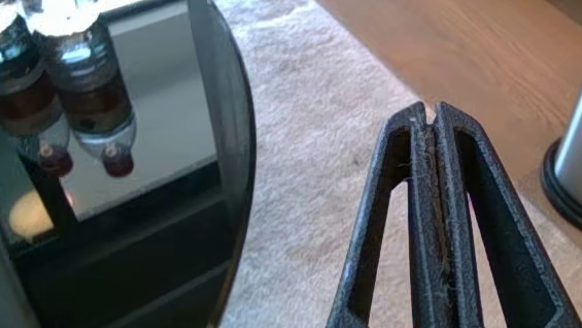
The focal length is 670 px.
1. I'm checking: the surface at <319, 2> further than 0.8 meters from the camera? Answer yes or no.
Yes
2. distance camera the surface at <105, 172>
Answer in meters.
0.494 meters
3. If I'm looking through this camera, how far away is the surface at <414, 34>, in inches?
52.1 inches
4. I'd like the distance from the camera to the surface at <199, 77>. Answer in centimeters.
55.6 centimeters
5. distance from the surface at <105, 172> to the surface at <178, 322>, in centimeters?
13.9 centimeters
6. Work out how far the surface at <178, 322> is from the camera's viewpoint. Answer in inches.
16.0 inches
